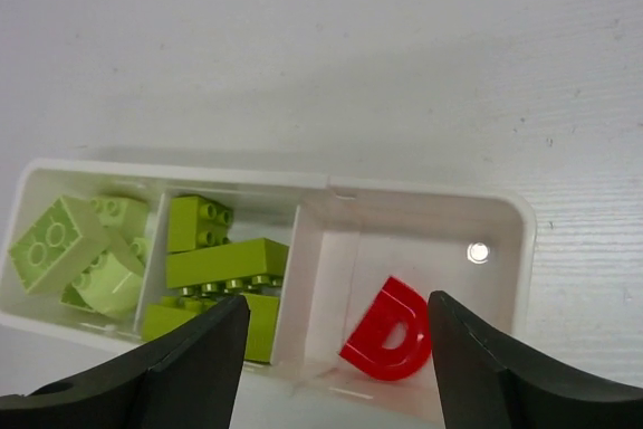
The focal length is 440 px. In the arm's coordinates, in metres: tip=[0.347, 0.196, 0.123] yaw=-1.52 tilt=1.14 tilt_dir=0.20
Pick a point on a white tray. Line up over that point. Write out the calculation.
White tray: pixel (509, 219)
Going straight down, the gripper lands at: (394, 319)
Offset right in the image ≈ 0.059 m
Offset up in the image ≈ 0.036 m
Image right, in the arm's axes = (cos(yaw), sin(yaw)) = (cos(-1.52), sin(-1.52)) = (0.051, -0.999)
Image up, in the arm's axes = (-sin(yaw), cos(yaw)) = (0.999, 0.051)
Move = offset right * image right + offset up * image up = 0.059 * (0.051, -0.999) + 0.036 * (0.999, 0.051) = (0.039, -0.057) m
Goal = tip + move = (0.347, 0.196) + (0.039, -0.057) = (0.386, 0.139) m
Length of the move = sqrt(0.039^2 + (-0.057)^2) = 0.069 m
Lined up before moving (within 0.02 m)? 0.069 >= 0.02, so no
